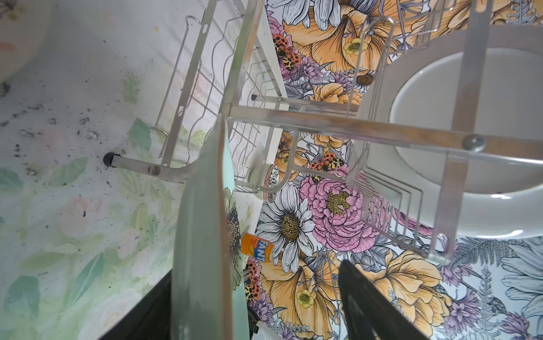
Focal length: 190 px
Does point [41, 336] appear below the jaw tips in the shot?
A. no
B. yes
B
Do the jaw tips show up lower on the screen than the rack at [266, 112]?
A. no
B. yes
B
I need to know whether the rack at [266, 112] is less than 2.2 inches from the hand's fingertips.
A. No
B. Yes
A
